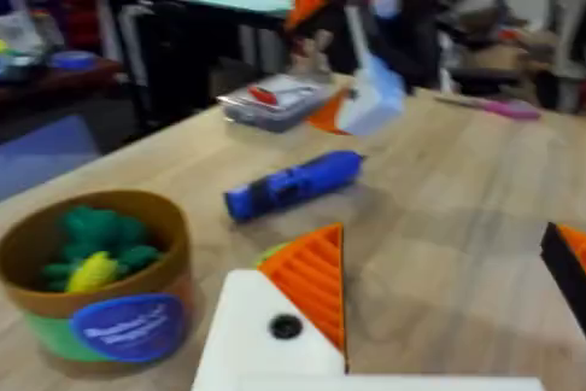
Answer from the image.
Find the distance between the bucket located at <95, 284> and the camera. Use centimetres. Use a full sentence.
The bucket located at <95, 284> sits 30.4 cm from the camera.
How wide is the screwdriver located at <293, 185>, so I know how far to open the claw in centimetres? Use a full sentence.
The estimated width of the screwdriver located at <293, 185> is 4.8 cm.
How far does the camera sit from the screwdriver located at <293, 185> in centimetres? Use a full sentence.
The screwdriver located at <293, 185> appears at a camera distance of 54.5 cm.
